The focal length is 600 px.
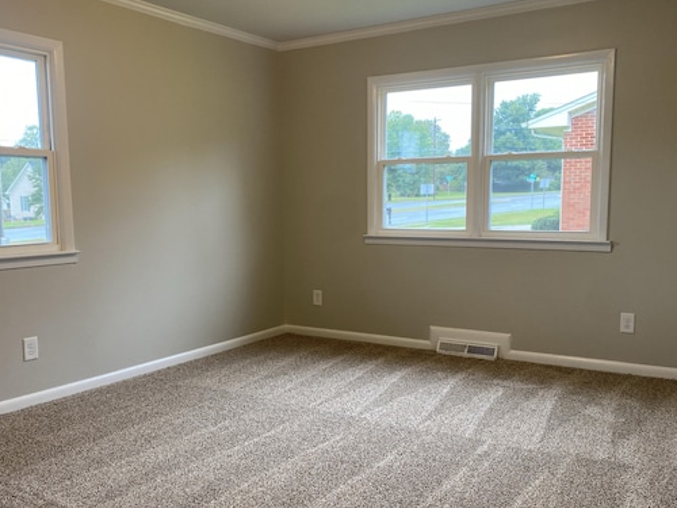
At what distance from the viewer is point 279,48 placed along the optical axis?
17.3 ft

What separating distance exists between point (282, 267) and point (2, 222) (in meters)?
2.49

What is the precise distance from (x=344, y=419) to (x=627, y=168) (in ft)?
8.09

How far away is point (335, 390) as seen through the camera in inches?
149

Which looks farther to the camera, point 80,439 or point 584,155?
point 584,155

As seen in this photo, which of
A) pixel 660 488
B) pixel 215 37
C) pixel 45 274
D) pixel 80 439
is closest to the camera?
pixel 660 488

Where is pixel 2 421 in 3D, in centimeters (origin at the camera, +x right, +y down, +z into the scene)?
(-184, 92, 326)

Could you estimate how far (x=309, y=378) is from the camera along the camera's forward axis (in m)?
4.05

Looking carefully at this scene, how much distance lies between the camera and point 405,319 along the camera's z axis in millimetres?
4884

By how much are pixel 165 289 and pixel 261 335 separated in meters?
1.14

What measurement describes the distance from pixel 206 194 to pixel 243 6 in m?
1.36

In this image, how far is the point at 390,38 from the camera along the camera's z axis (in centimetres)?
476

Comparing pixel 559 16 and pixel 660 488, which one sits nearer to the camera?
pixel 660 488

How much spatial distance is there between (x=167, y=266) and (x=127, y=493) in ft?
7.03

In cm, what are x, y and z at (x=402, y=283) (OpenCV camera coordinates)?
(52, 24, 487)

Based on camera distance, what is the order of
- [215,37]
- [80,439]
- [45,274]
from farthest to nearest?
[215,37] → [45,274] → [80,439]

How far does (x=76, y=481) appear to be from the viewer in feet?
8.38

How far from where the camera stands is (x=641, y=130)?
391cm

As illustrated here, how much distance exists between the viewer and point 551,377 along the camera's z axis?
398cm

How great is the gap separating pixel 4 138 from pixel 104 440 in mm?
1781

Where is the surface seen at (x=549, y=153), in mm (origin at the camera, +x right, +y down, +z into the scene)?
(1464, -694, 4206)

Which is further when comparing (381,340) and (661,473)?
(381,340)

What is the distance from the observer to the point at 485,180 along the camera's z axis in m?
4.46
